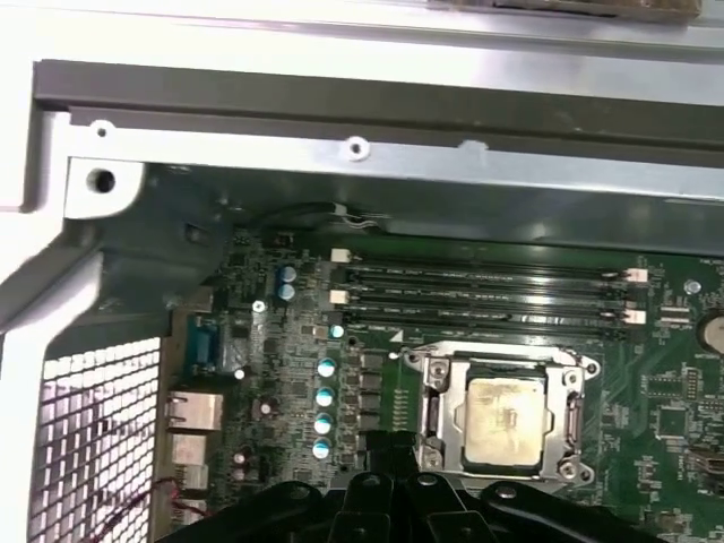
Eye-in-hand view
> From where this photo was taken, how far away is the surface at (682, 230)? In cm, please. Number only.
17.2
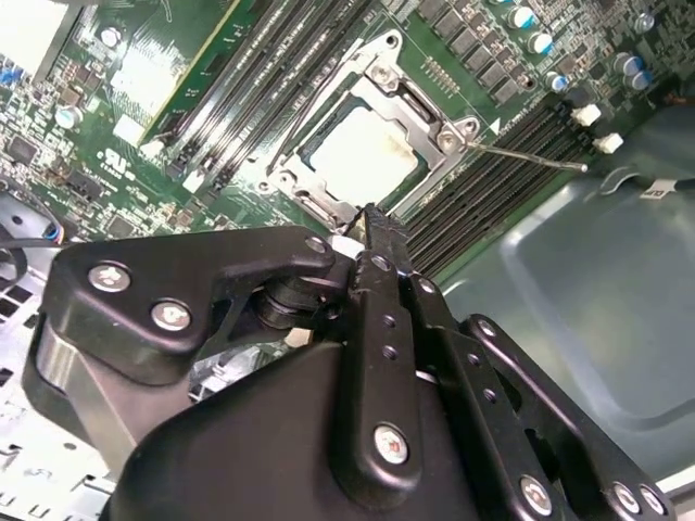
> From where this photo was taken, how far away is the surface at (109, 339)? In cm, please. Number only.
6.4
